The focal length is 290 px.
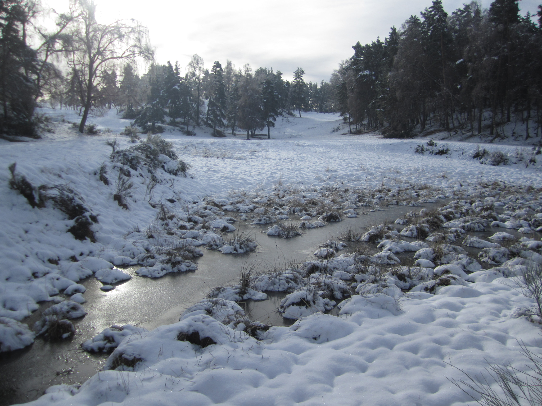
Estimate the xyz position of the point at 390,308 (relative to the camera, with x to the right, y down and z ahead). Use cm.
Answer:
(158, 141, 382)

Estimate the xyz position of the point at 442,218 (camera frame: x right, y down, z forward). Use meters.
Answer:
(4.88, 0.43, 8.17)

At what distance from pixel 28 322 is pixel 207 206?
19.4 ft

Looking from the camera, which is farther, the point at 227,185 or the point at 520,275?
the point at 227,185

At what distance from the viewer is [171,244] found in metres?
6.20

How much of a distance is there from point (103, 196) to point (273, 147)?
21.0 metres

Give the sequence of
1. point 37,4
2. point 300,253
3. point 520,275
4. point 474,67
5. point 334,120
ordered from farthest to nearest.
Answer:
point 334,120
point 474,67
point 37,4
point 300,253
point 520,275

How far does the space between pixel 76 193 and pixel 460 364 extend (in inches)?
291

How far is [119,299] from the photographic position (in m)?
4.24

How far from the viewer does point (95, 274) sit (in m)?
4.86

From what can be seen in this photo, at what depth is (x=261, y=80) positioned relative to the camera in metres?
57.1

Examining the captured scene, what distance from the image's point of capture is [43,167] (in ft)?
21.1

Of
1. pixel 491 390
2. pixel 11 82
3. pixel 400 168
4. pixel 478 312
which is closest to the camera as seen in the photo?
pixel 491 390

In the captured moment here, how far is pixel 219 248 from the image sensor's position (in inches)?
249

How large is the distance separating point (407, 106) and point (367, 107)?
1288 cm

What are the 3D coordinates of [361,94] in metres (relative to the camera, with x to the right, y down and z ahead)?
(12.15, -14.59, 38.53)

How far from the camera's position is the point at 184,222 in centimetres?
765

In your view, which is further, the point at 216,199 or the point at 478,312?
the point at 216,199

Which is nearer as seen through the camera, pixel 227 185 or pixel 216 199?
pixel 216 199

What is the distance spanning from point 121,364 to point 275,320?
1.84m

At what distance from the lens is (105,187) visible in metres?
7.70

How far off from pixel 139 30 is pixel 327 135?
33.1 m

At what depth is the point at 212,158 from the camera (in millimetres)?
19438
